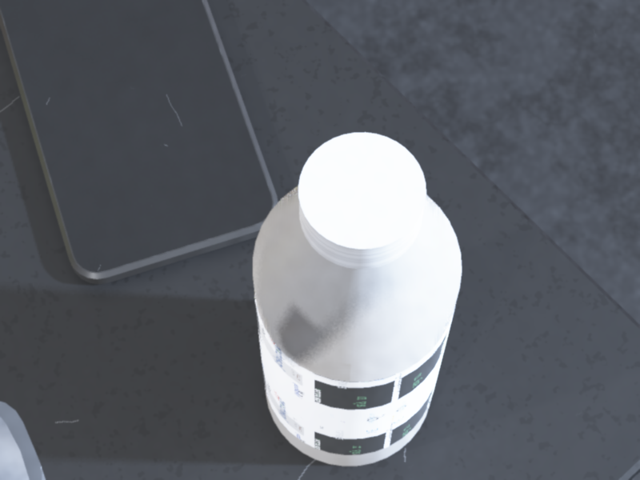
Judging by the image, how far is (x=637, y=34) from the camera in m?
1.269

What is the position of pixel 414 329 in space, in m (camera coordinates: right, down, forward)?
(0.024, 0.023, 0.382)

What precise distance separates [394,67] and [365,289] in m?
0.905

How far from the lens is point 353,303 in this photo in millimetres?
370

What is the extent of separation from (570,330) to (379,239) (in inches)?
6.96

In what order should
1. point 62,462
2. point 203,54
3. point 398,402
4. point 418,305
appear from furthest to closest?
point 203,54 > point 62,462 > point 398,402 > point 418,305

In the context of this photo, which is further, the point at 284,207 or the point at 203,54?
the point at 203,54

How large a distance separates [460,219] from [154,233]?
10.6 centimetres

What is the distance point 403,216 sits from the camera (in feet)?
1.142

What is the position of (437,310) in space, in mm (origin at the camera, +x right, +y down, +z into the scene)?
(30, 18, 385)

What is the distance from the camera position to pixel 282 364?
0.414 meters

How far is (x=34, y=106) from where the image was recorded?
20.77 inches

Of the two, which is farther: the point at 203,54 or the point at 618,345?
the point at 203,54

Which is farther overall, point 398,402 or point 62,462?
point 62,462

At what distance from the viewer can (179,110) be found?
527mm

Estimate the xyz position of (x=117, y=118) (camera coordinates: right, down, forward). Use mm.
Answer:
(-72, -43, 526)

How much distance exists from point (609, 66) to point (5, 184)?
82.3cm

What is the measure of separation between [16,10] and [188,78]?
6.9 centimetres

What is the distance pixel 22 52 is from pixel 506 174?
0.731 m

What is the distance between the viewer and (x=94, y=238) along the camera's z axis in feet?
1.668

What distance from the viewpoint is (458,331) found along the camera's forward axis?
50.5 cm

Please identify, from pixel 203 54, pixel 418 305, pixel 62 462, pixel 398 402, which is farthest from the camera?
pixel 203 54

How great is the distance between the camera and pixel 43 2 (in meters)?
0.544
